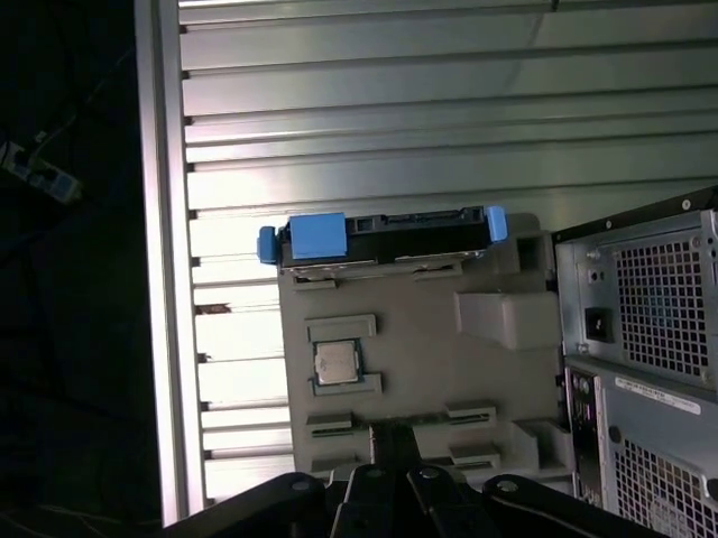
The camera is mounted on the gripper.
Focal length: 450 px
Pick the farther one: the small square processor chip seen at (x=333, y=362) or the disk seen at (x=380, y=238). Reply in plain English. Answer: The small square processor chip is more distant.
Which of the spot at (x=61, y=86) or the spot at (x=192, y=238) is the shorter distance from the camera? Reply in plain English. Answer: Pretty sure it's the spot at (x=192, y=238).
Give me the depth of the grey holder block seen at (x=416, y=336). [centimetres] Reply in plain English. Answer: About 36.0 cm.
How much more depth does the spot at (x=210, y=131) have than the spot at (x=220, y=521) in centimetres? Reply in plain English. Answer: Something like 28.2 cm.
How much farther into the scene does the spot at (x=18, y=132) lie than the spot at (x=278, y=454) in centimetres? Reply in plain English. Answer: 80.5 cm farther.
What's the straight distance from the grey holder block seen at (x=416, y=336) over to the disk seen at (x=380, y=238) in centimetres? Reply in plain English. Answer: 16.5 cm
what is distance between the spot at (x=210, y=131) and the spot at (x=220, y=521)
[centimetres] Reply in plain English. Answer: About 34.3 cm apart.
